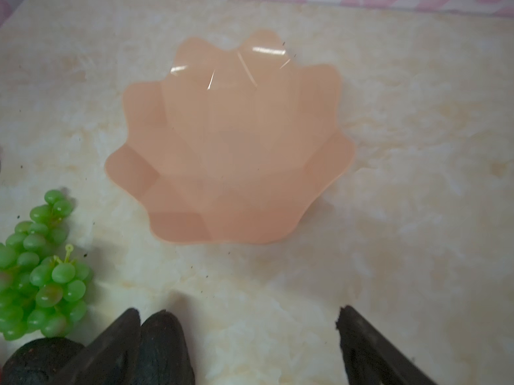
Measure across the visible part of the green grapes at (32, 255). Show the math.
Actual span ≈ 12.4 cm
Endpoints: (31, 210), (34, 331)
Span in pixels = √((34 - 31)² + (331 - 210)²) = 121 px
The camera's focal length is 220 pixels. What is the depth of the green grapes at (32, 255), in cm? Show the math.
Depth = focal length · actual span / span in pixels = 220 · 12.4 / 121 = 22.5 cm
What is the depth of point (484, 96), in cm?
27.7
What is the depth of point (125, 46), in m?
0.390
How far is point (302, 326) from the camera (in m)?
0.212
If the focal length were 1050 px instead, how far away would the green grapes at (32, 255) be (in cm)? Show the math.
Depth = focal length · actual span / span in pixels = 1050 · 12.4 / 121 = 107.6 cm
